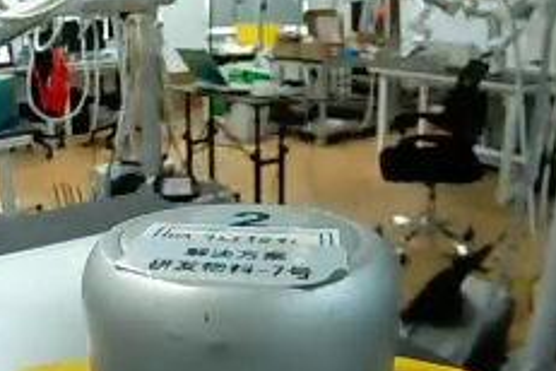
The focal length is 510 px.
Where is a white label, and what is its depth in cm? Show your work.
Location: (237, 256)
Opposite edges: (123, 255), (345, 255)
Size in pixels = 345 - 123 = 222 px
Actual size ≈ 3.3 cm
Distance from the camera = focal length × actual size / size in pixels = 510 × 3.3 / 222 = 7.6 cm
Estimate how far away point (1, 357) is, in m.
0.412
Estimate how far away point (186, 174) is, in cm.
249.9
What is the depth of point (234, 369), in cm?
6.2
